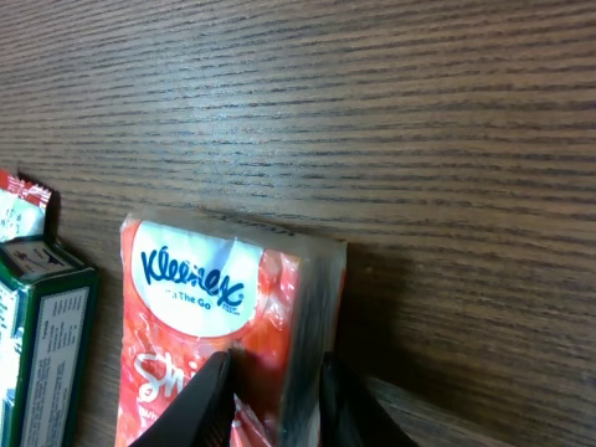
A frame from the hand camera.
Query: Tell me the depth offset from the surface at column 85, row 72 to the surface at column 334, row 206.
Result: -3.8 cm.
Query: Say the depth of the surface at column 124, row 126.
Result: 13.4 cm.
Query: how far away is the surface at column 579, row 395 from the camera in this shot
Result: 8.4 cm.
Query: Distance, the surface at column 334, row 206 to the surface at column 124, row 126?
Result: 8.1 cm.
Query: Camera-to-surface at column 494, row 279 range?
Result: 8.9 cm.
